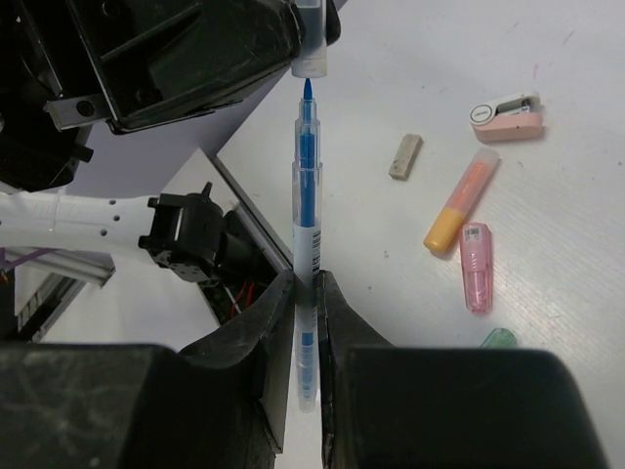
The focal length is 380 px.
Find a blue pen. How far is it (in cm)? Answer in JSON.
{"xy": [307, 165], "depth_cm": 12.0}
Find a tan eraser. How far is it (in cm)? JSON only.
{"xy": [411, 144], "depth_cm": 43.9}
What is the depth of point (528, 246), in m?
0.339
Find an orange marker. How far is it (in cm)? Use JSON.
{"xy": [476, 176], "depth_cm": 37.7}
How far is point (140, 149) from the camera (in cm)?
65.7
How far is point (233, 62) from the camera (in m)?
0.111
